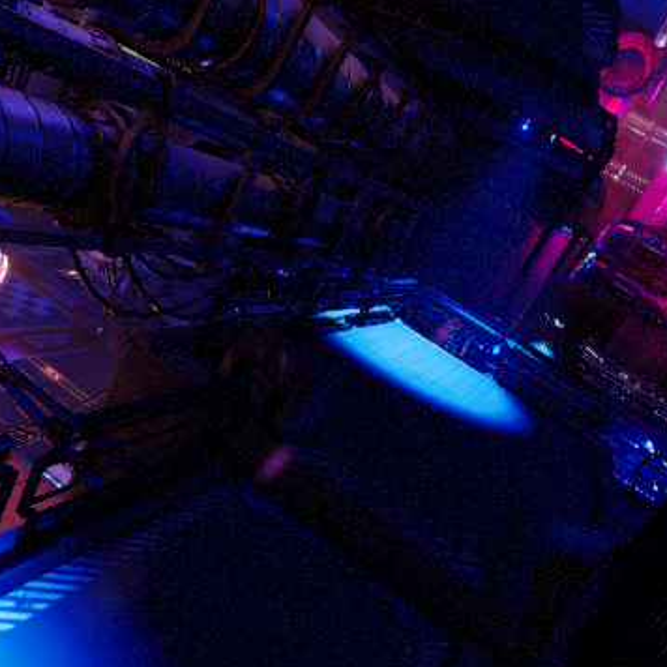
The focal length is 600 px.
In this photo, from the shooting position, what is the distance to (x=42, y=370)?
3181 cm

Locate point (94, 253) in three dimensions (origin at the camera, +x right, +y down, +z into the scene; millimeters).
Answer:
(-18972, -6075, 50486)

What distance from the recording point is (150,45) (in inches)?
331

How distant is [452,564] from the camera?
6572mm

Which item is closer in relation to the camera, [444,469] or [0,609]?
[0,609]

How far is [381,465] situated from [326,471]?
1.12m

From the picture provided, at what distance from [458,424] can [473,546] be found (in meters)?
4.14

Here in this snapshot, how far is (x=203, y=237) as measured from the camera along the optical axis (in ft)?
40.7

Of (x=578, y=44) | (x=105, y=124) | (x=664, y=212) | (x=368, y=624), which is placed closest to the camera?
(x=368, y=624)

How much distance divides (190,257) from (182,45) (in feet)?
12.1

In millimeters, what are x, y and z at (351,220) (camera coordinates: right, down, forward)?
(508, -2732, 15236)

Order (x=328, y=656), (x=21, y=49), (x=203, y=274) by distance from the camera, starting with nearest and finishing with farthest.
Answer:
(x=328, y=656) < (x=21, y=49) < (x=203, y=274)

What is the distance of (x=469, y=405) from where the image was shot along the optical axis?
41.6ft

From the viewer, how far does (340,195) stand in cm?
1876

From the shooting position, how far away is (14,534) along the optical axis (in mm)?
4893

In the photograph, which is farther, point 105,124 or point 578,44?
point 105,124

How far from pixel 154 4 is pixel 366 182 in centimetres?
766

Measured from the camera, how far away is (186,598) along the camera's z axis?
207 inches

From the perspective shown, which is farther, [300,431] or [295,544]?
[300,431]

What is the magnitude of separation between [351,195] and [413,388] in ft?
26.1

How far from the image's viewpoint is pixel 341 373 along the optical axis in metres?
10.6

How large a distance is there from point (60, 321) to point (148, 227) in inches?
1164

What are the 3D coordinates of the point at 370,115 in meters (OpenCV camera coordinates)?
(0.85, -4.62, 13.38)
